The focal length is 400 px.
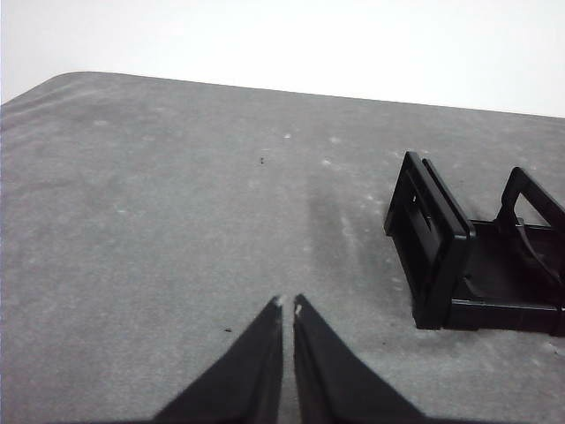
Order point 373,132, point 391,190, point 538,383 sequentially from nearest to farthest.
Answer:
1. point 538,383
2. point 391,190
3. point 373,132

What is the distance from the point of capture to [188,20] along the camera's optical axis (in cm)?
64.1

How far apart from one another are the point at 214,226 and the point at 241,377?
277 mm

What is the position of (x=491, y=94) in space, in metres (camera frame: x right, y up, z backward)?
(0.348, 0.204, -0.693)

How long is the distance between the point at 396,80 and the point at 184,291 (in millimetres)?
553

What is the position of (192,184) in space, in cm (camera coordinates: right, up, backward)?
(-9.8, 2.9, -40.6)

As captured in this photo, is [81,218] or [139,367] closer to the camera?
[139,367]

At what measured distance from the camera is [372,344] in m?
0.26

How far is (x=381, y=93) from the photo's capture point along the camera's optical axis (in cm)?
69.6

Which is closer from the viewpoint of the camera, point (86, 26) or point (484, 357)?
point (484, 357)

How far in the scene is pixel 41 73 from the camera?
2.263ft

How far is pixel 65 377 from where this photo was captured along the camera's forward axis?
220 mm

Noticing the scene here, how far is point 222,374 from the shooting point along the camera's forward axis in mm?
80

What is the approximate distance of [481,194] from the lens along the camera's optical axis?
448mm

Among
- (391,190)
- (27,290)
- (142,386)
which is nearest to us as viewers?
(142,386)

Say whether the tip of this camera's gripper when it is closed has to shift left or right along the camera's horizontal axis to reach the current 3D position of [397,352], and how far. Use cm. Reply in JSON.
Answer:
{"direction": "right", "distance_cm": 6.8}

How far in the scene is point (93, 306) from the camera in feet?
0.86

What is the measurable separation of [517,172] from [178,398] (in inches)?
13.11

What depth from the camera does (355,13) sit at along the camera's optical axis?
0.63m

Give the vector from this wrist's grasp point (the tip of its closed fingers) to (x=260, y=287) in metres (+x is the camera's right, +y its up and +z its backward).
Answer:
(-0.022, -0.025, -0.169)

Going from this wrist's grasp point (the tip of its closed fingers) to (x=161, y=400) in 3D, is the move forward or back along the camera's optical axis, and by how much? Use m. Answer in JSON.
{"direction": "forward", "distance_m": 0.091}

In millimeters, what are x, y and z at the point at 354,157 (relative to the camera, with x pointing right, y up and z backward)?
(81, 68, -498)

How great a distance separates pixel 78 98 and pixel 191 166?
0.27m

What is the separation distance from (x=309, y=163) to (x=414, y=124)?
0.789 ft

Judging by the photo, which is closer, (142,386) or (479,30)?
(142,386)

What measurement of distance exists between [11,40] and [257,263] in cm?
64.2

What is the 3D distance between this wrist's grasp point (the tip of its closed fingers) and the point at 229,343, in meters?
0.14
